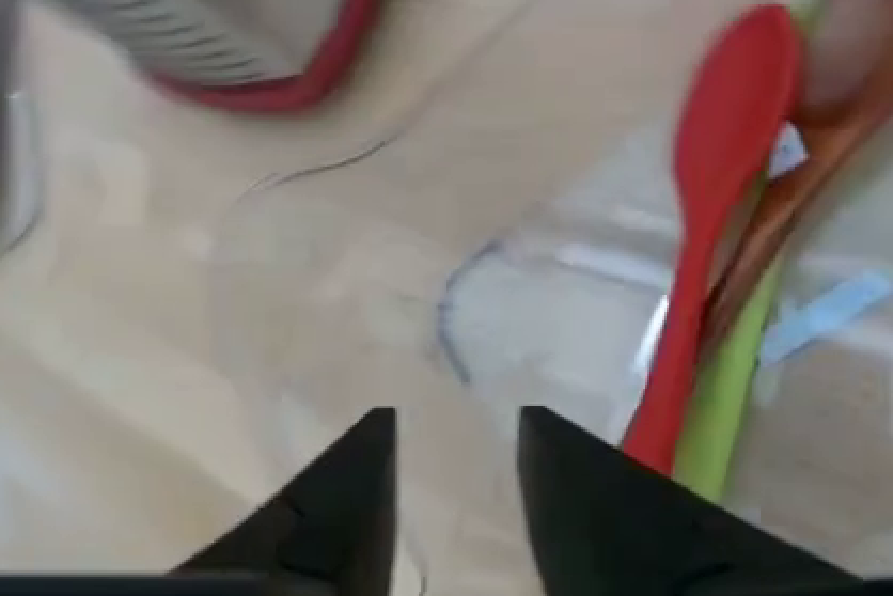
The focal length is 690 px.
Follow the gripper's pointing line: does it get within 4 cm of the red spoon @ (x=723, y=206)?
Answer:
no
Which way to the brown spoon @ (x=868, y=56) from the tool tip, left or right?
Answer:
right
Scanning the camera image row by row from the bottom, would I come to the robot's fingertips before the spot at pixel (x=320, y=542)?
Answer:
no
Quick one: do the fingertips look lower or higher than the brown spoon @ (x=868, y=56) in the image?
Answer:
lower
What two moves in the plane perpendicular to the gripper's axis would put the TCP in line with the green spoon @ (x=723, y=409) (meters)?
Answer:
right by 0.094 m, then down by 0.047 m
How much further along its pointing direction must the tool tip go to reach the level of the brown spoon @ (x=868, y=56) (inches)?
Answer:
4.0 in
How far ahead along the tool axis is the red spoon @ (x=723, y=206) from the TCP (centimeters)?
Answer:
10.4 cm
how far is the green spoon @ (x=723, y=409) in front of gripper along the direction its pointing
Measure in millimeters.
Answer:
95 mm
